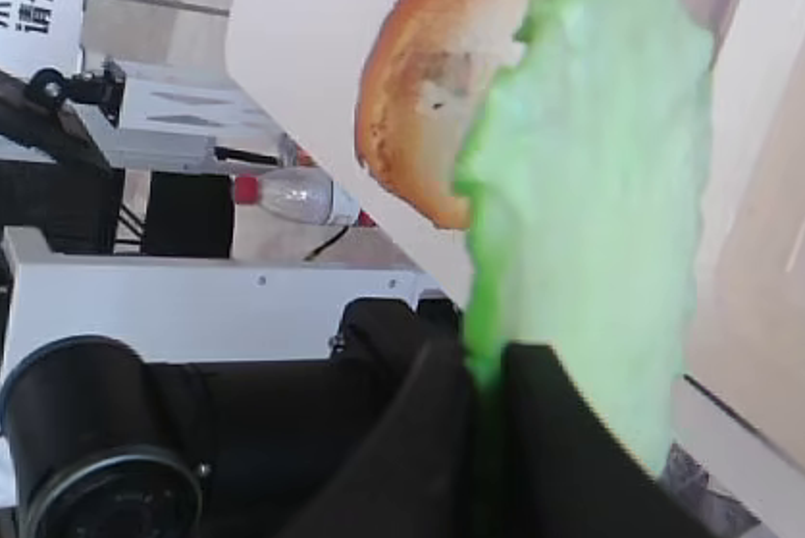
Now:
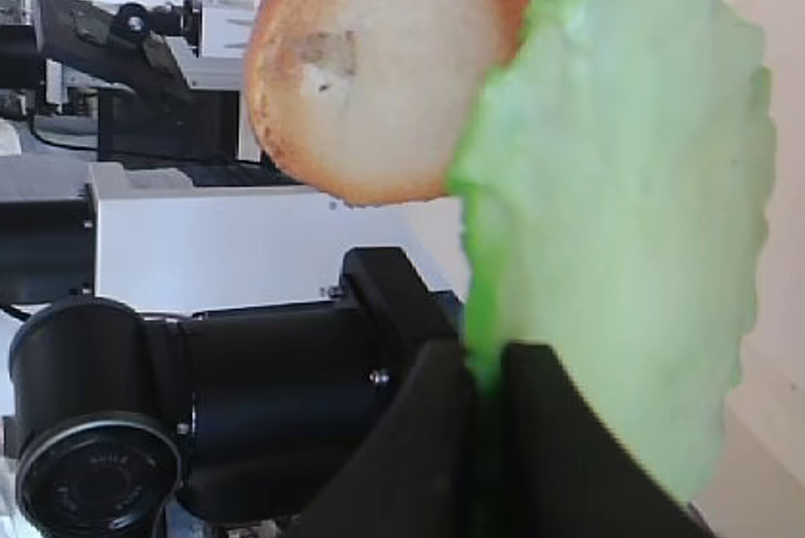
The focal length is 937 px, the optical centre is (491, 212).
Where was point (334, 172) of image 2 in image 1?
[429, 191]
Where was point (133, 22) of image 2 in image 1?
[51, 87]
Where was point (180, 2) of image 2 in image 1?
[100, 72]
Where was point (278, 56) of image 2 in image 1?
[403, 72]
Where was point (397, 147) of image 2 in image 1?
hidden
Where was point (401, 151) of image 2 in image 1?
hidden
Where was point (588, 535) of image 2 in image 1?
on the gripper
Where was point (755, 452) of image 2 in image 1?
out of view
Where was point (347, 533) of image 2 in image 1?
on the gripper
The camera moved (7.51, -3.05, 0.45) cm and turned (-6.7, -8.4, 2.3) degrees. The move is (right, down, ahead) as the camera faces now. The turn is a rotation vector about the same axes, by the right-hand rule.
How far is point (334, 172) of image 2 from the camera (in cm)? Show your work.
In image 1: (429, 191)
Lens distortion: small
With the camera's turn undone = (429, 191) rotated by (6.7, 8.4, -2.3) degrees = (564, 80)
Disparity in x = 564 − 334 = 230 px
Pixels from centre = 564 − 491 = 73 px
Depth = (focal length × move right − pixels from centre × move ahead) ÷ disparity = (937 × 7.51 − 73 × 0.45) ÷ 230 = (7036.87 − 32.85) ÷ 230 = 7004.02 ÷ 230 = 30.5 cm
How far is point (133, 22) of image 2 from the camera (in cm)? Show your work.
In image 1: (51, 87)
Lens distortion: small
With the camera's turn undone = (51, 87) rotated by (6.7, 8.4, -2.3) degrees = (195, -2)
Disparity in x = 195 − 133 = 62 px
Pixels from centre = 195 − 491 = -296 px
Depth = (focal length × move right − pixels from centre × move ahead) ÷ disparity = (937 × 7.51 − (-296) × 0.45) ÷ 62 = (7036.87 − (-133.2)) ÷ 62 = 7170.07 ÷ 62 = 115.6 cm
